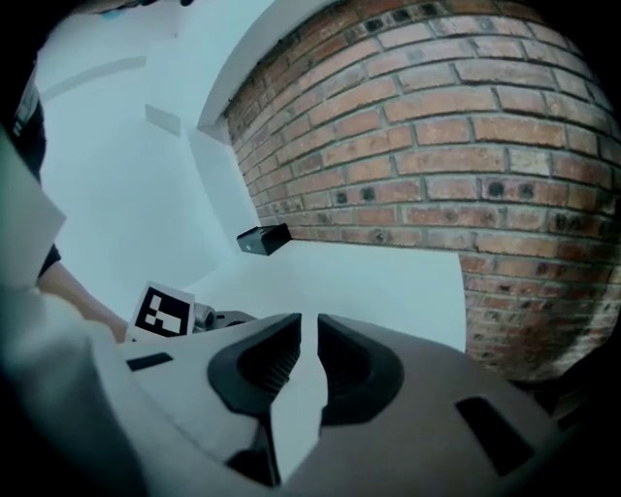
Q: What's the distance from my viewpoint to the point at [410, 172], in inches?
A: Depth: 10.2 inches.
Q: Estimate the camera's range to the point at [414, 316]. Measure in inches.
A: Depth: 7.2 inches.
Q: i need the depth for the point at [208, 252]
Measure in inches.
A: Maybe 24.7 inches.
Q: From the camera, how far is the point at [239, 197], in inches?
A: That's 26.8 inches.
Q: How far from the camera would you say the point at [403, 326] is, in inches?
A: It's 7.0 inches away.
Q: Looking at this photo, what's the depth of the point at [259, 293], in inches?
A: The camera is 14.2 inches from the point at [259, 293].
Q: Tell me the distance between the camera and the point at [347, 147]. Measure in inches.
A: The depth is 12.5 inches.
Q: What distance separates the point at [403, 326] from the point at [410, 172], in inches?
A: I'd say 11.8 inches.
